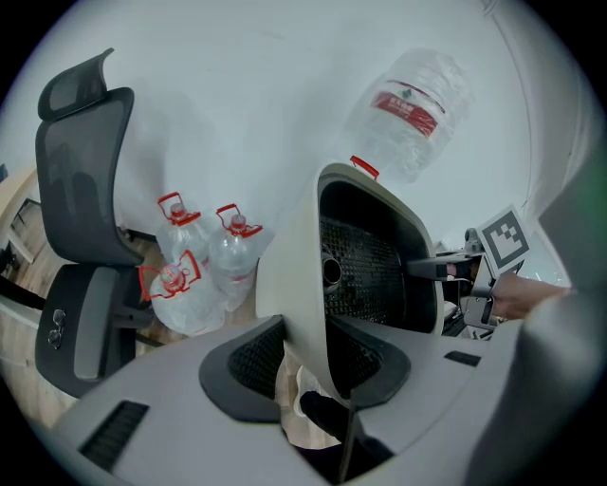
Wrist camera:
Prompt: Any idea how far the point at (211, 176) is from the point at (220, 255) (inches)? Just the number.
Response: 13.8

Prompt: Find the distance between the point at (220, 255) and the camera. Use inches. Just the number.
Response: 22.8

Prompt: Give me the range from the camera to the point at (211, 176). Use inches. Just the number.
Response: 20.4

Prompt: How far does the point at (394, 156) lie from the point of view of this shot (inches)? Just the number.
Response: 12.3

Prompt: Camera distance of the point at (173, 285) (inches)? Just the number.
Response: 13.4

